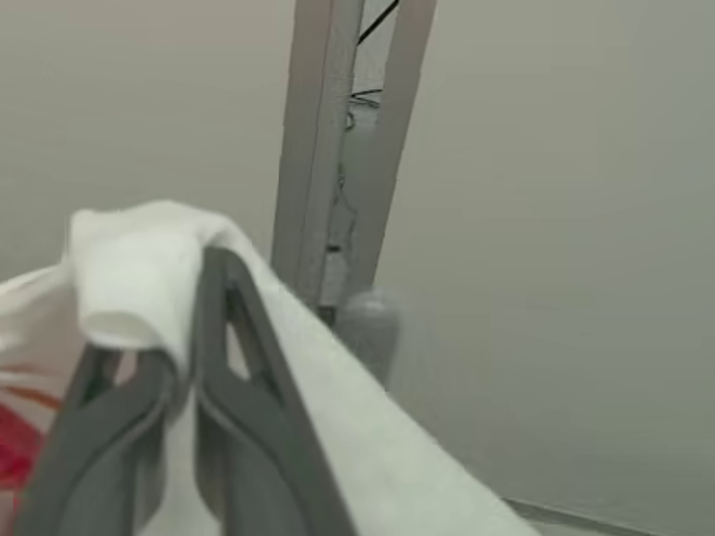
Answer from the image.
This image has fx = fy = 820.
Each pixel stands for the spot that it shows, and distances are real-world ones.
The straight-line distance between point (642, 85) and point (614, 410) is 8.5 in.
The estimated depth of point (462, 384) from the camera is 22.0 in.
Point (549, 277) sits 19.7 in from the camera.
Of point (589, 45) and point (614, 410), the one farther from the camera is point (614, 410).
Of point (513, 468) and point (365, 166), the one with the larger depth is point (513, 468).
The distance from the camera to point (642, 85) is 16.7 in.
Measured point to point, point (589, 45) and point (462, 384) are 9.2 in apart.
